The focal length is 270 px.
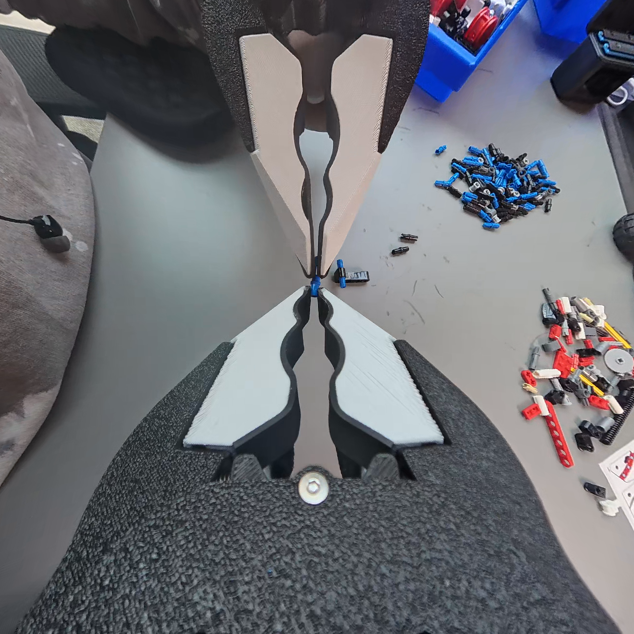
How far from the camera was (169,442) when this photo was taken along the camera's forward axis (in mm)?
64

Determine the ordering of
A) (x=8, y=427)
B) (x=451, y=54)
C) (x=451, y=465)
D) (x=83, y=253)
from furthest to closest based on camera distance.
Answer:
(x=451, y=54) > (x=83, y=253) > (x=8, y=427) > (x=451, y=465)

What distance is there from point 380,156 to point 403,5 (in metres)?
0.052

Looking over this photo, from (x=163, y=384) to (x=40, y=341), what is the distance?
6.9 centimetres

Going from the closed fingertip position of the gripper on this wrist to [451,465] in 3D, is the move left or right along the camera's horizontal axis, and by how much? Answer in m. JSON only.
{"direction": "right", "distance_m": 0.030}

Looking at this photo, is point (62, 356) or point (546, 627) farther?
point (62, 356)

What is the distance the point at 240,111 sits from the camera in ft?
0.382

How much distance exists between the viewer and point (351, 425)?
0.068 meters

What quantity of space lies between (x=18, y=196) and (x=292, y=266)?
16.7 centimetres

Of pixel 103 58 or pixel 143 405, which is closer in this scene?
pixel 143 405

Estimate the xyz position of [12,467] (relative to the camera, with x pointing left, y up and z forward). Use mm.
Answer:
(177, -87, 155)

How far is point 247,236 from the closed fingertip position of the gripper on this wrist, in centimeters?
10.6

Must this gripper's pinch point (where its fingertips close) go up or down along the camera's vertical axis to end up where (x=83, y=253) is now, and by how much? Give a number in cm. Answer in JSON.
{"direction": "up", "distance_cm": 2.8}

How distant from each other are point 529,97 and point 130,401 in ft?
1.822

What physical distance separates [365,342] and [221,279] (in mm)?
154

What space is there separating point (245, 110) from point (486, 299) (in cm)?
25.4

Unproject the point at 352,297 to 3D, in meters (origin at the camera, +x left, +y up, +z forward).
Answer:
(-0.031, 0.017, 0.231)

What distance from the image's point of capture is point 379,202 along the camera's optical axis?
0.259 metres

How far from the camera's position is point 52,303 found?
0.154 meters

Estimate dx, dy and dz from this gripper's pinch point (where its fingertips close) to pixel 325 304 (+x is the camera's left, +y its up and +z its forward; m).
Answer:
(-0.004, -0.009, -0.029)

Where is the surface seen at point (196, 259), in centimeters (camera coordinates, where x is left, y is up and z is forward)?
(9.5, 4.6, 21.1)

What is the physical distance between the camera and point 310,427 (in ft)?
0.652

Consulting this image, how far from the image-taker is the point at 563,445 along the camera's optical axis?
22.9 centimetres

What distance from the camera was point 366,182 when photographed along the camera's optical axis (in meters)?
0.128

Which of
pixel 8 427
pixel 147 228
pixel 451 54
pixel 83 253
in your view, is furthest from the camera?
pixel 451 54

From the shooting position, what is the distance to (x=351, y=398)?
75 millimetres

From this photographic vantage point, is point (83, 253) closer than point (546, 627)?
No
